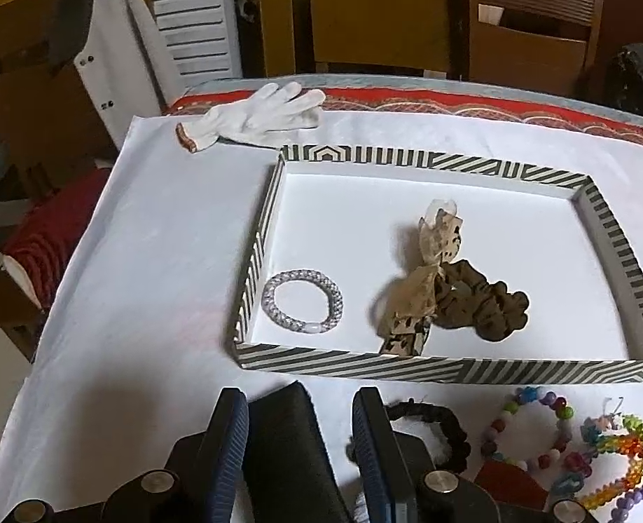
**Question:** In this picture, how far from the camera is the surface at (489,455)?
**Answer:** Around 24.2 cm.

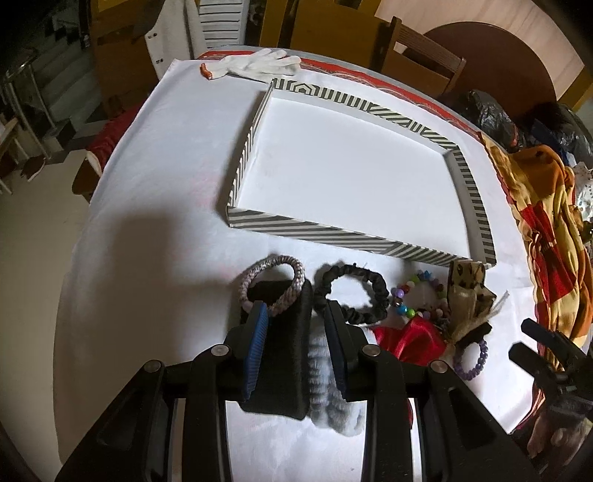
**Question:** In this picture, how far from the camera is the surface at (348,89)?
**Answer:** Around 34.6 cm.

